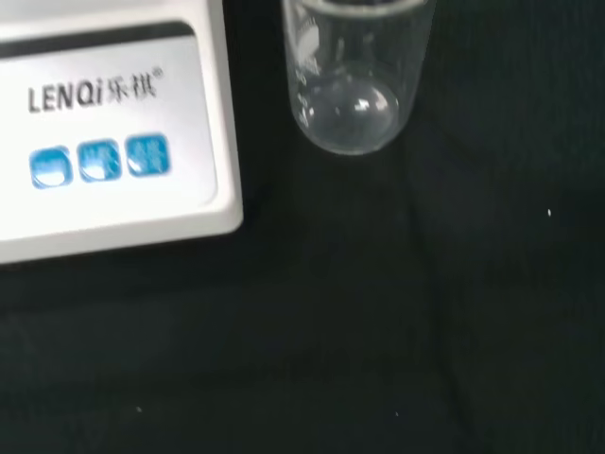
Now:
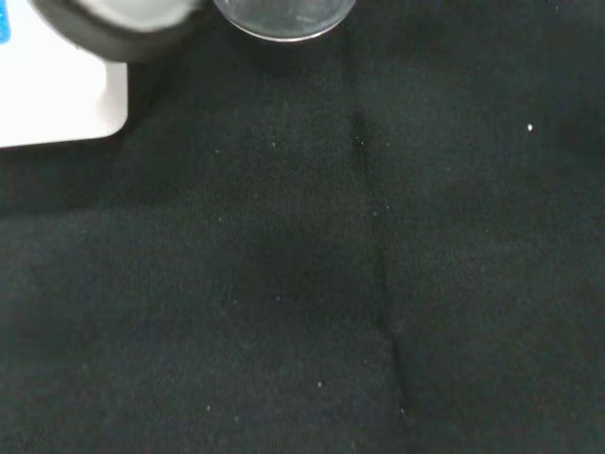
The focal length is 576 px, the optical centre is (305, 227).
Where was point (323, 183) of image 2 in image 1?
[390, 260]
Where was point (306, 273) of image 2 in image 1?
[383, 330]
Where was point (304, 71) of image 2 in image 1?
[370, 175]
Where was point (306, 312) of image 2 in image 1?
[385, 360]
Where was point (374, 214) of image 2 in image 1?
[432, 282]
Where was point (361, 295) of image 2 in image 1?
[426, 346]
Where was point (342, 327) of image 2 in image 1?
[414, 371]
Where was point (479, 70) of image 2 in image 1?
[506, 167]
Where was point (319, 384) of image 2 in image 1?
[399, 416]
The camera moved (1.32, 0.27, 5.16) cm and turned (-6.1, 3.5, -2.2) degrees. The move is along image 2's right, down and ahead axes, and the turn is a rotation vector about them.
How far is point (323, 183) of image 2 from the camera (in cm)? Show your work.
In image 1: (390, 260)
Lens distortion: small
Corrected for the turn = (390, 260) rotated by (6.1, -3.5, 2.2) degrees = (354, 201)
Shift in x = 354 - 323 = 31 px
Pixels from centre = 354 - 305 = 49 px
Depth = (focal length * move right - pixels from centre * move ahead) / shift = (576 * 1.32 - 49 * 5.16) / 31 = (760.32 - 252.84) / 31 = 507.48 / 31 = 16.4 cm
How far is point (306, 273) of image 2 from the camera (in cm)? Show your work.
In image 1: (383, 330)
Lens distortion: small
Corrected for the turn = (383, 330) rotated by (6.1, -3.5, 2.2) degrees = (344, 269)
Shift in x = 344 - 306 = 38 px
Pixels from centre = 344 - 305 = 39 px
Depth = (focal length * move right - pixels from centre * move ahead) / shift = (576 * 1.32 - 39 * 5.16) / 38 = (760.32 - 201.24) / 38 = 559.08 / 38 = 14.7 cm
